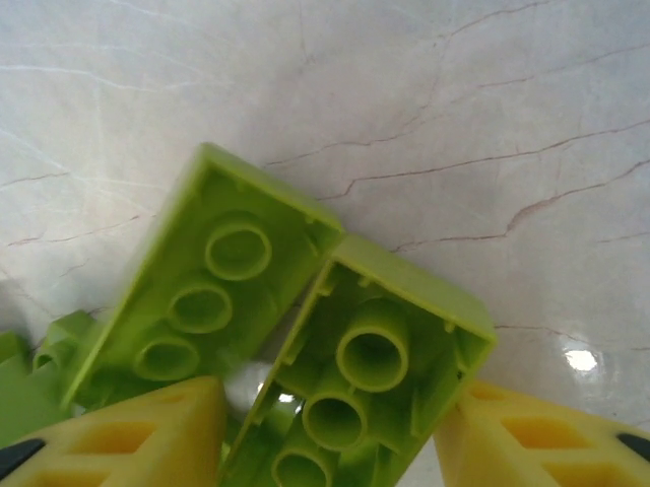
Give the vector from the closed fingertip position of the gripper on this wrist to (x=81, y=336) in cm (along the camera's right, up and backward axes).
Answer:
(-6.4, 1.1, -1.1)

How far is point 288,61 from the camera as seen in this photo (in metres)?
0.087

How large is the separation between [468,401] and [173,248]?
0.063 meters

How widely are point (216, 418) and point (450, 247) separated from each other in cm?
6.2

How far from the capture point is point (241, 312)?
0.086m

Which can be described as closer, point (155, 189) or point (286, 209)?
point (286, 209)

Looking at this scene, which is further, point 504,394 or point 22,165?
point 22,165

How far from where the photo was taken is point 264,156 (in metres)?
0.092

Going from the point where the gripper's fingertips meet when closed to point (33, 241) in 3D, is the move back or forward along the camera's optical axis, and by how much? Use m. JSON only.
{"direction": "forward", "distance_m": 0.022}

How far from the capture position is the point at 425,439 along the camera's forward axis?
0.073 metres

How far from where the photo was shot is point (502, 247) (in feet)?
0.276

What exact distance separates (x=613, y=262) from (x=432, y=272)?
0.036 metres

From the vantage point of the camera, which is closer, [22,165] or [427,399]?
[427,399]

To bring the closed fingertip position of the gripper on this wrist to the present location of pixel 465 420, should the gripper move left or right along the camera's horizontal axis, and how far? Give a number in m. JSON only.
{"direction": "right", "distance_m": 0.024}

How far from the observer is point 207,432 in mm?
78

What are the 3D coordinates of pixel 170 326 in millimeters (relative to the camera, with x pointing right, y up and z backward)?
(-31, -17, -83)

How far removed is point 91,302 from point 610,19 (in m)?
0.138

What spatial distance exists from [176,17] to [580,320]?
0.365 ft

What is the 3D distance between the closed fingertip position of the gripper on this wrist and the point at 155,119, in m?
0.078

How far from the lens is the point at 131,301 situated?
0.260 ft

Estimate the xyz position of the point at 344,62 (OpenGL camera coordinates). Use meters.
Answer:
(0.005, 0.039, -0.084)

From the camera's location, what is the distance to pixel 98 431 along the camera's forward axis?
0.220 feet

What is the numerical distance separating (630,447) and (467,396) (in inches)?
0.98

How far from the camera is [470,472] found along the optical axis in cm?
6.9

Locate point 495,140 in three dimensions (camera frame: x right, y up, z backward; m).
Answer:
(0.035, 0.021, -0.080)
